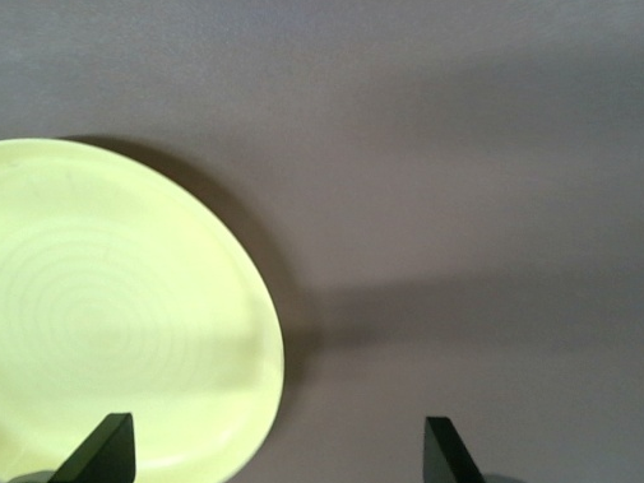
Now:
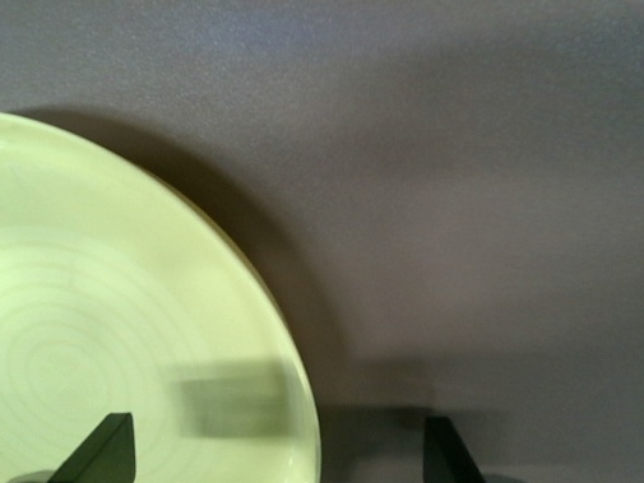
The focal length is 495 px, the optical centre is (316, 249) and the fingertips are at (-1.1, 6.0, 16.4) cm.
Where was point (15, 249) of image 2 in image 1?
[62, 233]
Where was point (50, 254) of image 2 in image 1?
[89, 236]
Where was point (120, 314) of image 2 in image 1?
[141, 278]
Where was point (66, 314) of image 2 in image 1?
[99, 278]
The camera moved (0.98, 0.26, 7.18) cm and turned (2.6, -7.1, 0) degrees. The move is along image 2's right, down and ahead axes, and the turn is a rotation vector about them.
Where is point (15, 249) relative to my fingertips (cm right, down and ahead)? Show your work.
In image 1: (62, 233)
Lens distortion: small
With the camera's turn undone = (62, 233) rotated by (-2.6, 7.1, 0) degrees = (135, 256)
Shift in x = 135 − 15 = 120 px
Pixels from centre = 135 − 316 = -181 px
Depth = (focal length × move right − pixels from centre × move ahead) ÷ shift = (495 × 0.98 − (-181) × 7.18) ÷ 120 = (485.1 − (-1299.58)) ÷ 120 = 1784.68 ÷ 120 = 14.9 cm
Right of the camera = (x − centre x) × depth ÷ focal length = (15 − 316) × 14.9 ÷ 495 = -9.1 cm
Down from the camera = (y − centre y) × depth ÷ focal length = (249 − 249) × 14.9 ÷ 495 = 0.0 cm
Offset = (right, down, depth) − fingertips = (-9.1, 0.0, 14.9) − (-1.1, 6.0, 16.4) = (-8.0, -6.0, -1.5) cm
If I closed now, would that point be between the fingertips? no
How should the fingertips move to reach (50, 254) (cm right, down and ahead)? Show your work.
In image 1: (89, 236)
Lens distortion: small
With the camera's turn undone = (89, 236) rotated by (-2.6, 7.1, 0) degrees = (160, 259)
Shift in x = 160 − 50 = 110 px
Pixels from centre = 160 − 316 = -156 px
Depth = (focal length × move right − pixels from centre × move ahead) ÷ shift = (495 × 0.98 − (-156) × 7.18) ÷ 110 = (485.1 − (-1120.08)) ÷ 110 = 1605.18 ÷ 110 = 14.6 cm
Right of the camera = (x − centre x) × depth ÷ focal length = (50 − 316) × 14.6 ÷ 495 = -7.8 cm
Down from the camera = (y − centre y) × depth ÷ focal length = (254 − 249) × 14.6 ÷ 495 = 0.1 cm
Offset = (right, down, depth) − fingertips = (-7.8, 0.1, 14.6) − (-1.1, 6.0, 16.4) = (-6.7, -5.9, -1.8) cm
If I closed now, would that point be between the fingertips? no
